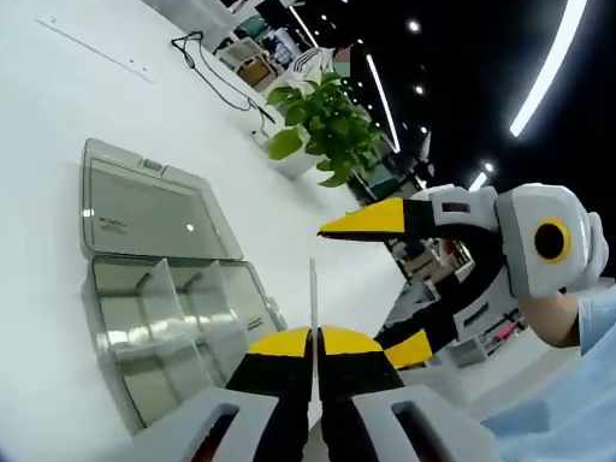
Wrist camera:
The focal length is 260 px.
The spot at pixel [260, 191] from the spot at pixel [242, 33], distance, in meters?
Best guess: 3.624 meters.
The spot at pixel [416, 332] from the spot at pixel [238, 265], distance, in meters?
Best guess: 0.172 meters.
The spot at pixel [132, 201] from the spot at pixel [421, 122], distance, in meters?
Best guess: 5.570 meters.
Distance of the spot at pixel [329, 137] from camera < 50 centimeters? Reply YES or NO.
NO
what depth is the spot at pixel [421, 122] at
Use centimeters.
459.8 centimeters from the camera.
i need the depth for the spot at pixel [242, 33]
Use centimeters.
It's about 272.0 centimeters away.
